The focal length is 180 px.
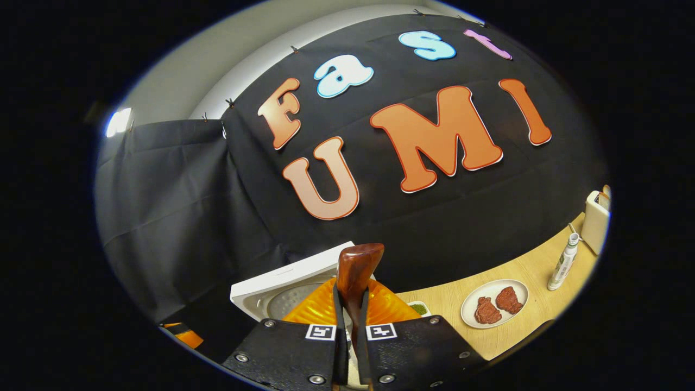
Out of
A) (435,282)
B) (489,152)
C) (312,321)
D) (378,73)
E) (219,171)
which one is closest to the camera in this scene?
(312,321)

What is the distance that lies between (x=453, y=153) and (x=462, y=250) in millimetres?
384

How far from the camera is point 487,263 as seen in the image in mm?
490

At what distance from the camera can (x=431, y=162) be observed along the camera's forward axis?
49.6 centimetres

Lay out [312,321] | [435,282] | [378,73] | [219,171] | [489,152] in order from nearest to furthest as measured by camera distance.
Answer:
[312,321], [489,152], [378,73], [435,282], [219,171]

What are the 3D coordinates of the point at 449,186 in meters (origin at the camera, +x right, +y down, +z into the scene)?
(0.311, -0.045, 0.490)

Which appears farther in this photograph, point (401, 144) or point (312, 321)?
point (401, 144)

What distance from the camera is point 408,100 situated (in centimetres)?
45.9

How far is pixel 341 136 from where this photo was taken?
58.9 cm

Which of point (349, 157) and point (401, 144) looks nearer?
point (401, 144)

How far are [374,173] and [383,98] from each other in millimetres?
303

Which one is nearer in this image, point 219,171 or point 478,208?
point 478,208

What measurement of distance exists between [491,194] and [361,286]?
576 mm

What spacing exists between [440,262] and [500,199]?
0.34m

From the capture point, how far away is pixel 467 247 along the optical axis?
50.6 cm

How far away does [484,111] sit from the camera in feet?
1.19

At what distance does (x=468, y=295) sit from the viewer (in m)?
0.35

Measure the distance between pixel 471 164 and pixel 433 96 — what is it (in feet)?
0.90

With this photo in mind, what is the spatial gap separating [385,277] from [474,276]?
1.231 ft

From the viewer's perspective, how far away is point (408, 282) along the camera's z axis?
63.5 centimetres

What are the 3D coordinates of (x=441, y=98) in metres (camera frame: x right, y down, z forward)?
(0.287, -0.362, 0.410)

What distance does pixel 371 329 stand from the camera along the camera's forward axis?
0.206 feet

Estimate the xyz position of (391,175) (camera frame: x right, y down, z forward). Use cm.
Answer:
(13.3, -8.9, 55.7)
